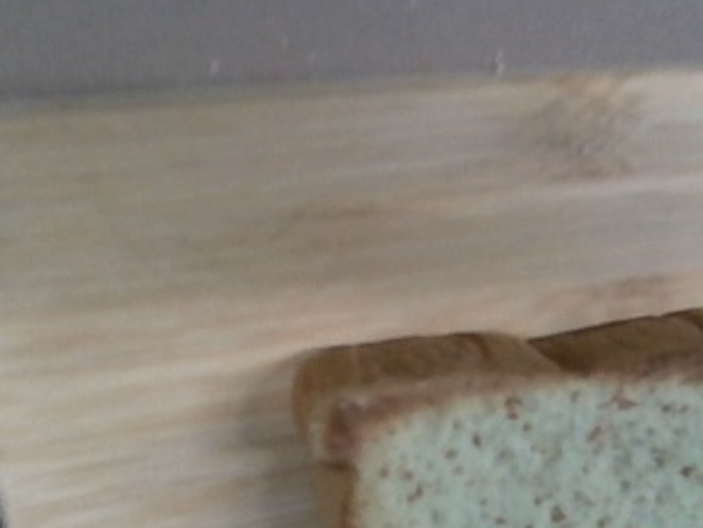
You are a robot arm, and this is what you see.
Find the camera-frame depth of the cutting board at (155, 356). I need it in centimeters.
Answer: 14.1 centimeters.
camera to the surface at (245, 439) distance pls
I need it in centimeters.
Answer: 14.8 centimeters.
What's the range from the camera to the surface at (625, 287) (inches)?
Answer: 6.2 inches.
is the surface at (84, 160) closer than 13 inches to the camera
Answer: Yes.
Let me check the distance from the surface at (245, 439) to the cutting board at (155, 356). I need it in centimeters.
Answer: 2.0 centimeters.
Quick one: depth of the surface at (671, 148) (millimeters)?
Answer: 153 millimeters.
